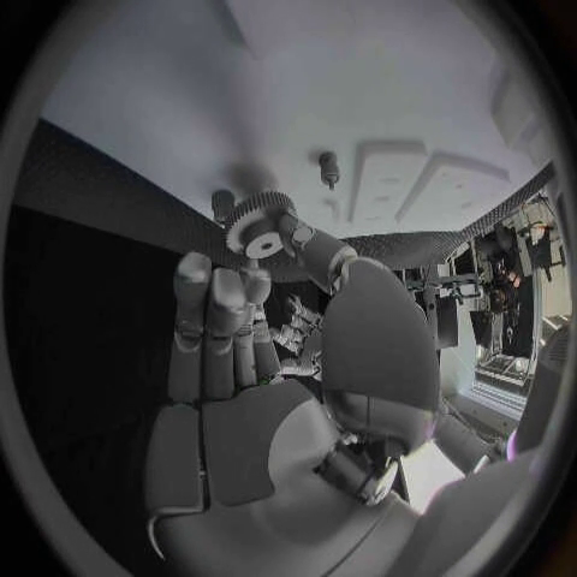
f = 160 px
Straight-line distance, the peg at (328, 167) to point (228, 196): 87 millimetres.
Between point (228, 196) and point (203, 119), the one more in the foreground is point (203, 119).
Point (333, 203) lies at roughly 158 millimetres from the camera.
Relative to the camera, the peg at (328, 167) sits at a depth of 98 millimetres.
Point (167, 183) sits 106 millimetres from the camera.
